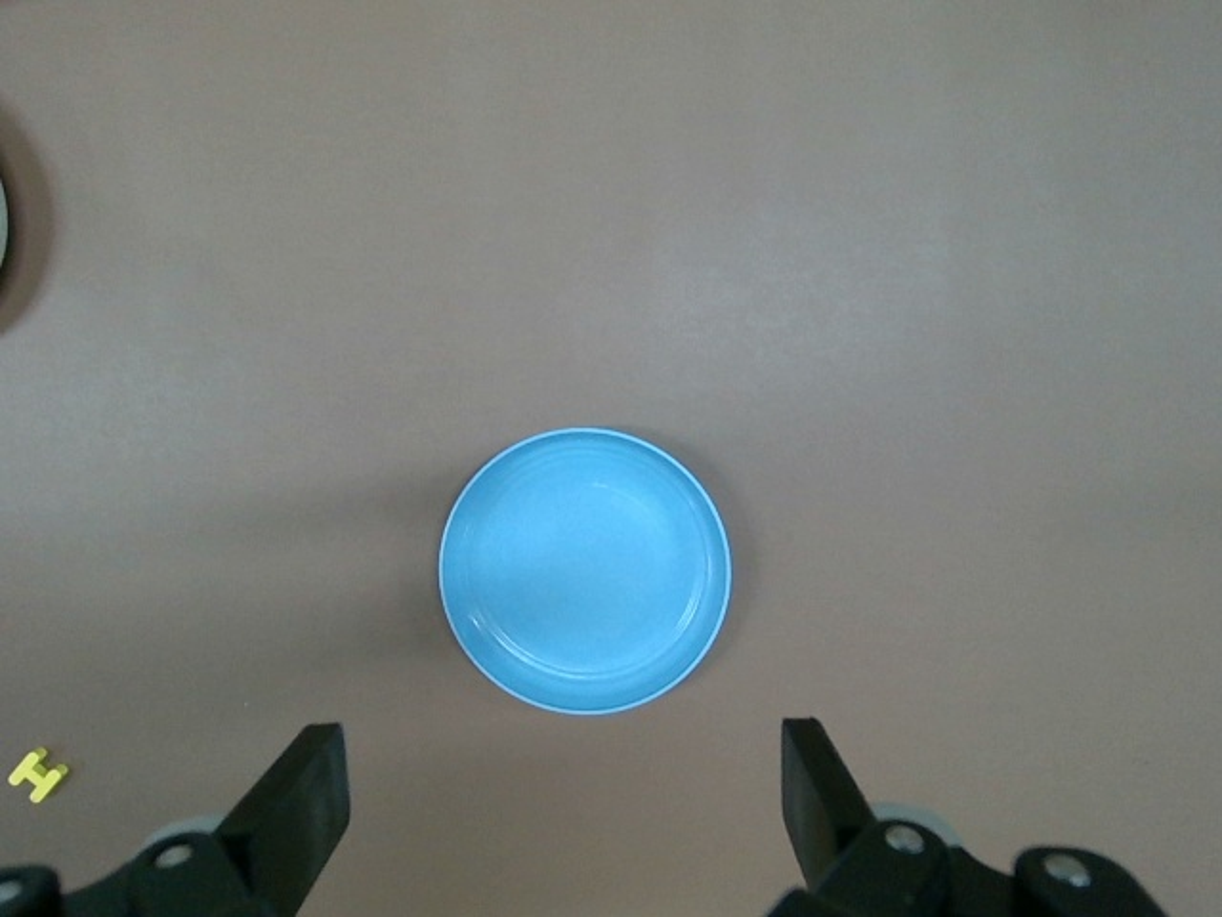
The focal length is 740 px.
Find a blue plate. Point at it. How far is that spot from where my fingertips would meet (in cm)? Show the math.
Where the fingertips would meet: at (566, 730), depth ≈ 16.4 cm
Blue plate: at (583, 543), depth ≈ 51.7 cm
Forward = object depth − fingertip depth = 51.7 − 16.4 = 35.3 cm
Right of the fingertips ≈ -1.1 cm
Down from the fingertips ≈ -0.3 cm
Straight-line distance = √(forward² + right² + down²) = √(35.3² + (-1.1)² + (-0.3)²) = 35.3 cm
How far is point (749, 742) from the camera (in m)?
0.531
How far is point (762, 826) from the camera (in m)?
0.537
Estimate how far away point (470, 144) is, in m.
0.499
